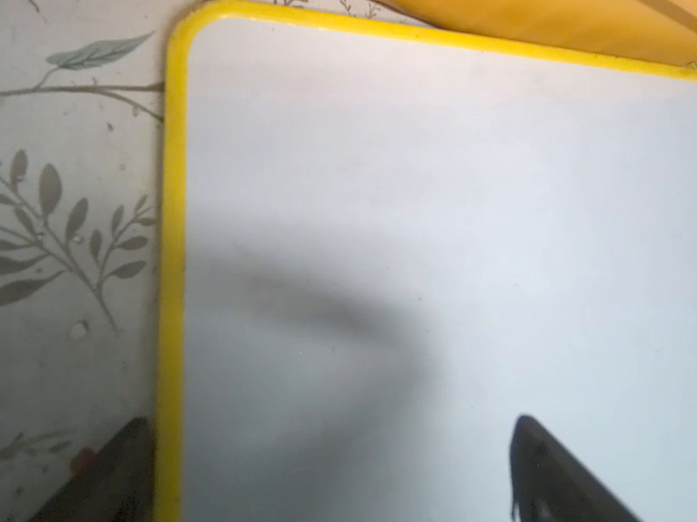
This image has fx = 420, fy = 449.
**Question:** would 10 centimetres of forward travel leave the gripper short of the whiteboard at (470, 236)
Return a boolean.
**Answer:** false

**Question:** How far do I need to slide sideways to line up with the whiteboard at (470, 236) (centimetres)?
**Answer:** right by 4.4 centimetres

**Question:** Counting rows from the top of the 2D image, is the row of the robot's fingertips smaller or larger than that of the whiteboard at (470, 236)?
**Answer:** larger

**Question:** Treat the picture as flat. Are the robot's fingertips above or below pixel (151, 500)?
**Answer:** above

